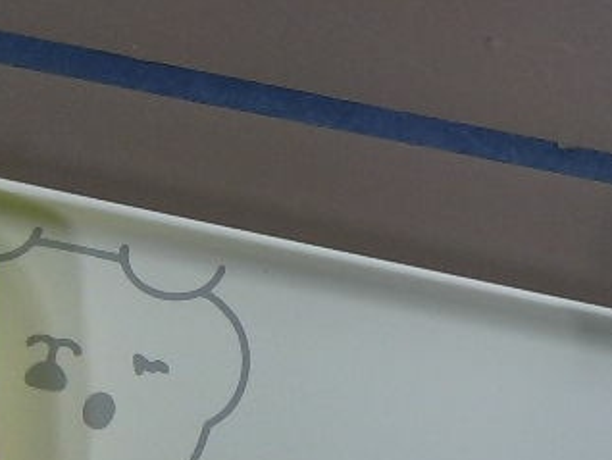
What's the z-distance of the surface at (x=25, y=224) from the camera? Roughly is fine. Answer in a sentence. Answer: It's 0.28 meters away.
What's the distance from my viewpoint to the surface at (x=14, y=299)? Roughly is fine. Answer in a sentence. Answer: The camera is 0.28 meters from the surface at (x=14, y=299).
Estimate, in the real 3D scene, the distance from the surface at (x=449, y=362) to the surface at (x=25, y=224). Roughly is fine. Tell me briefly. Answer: Straight line: 0.13 meters.
